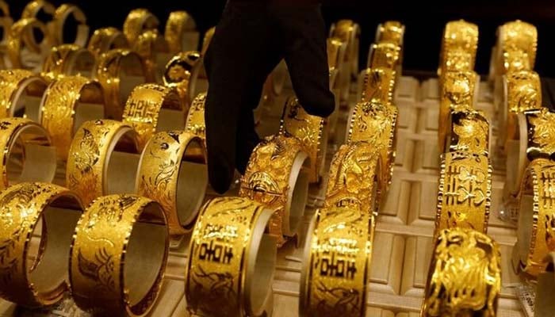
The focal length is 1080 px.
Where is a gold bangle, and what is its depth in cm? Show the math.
Pixel: (118, 255)
Edges: (105, 314), (132, 195)
Span in the image = √((132 − 105)² + (314 − 195)²) = 122 px
Actual span ≈ 6.2 cm
Depth = focal length × actual span / span in the image = 1080 × 6.2 / 122 = 54.9 cm
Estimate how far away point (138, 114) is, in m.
0.684
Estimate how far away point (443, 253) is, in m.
0.514
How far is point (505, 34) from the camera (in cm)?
77.9
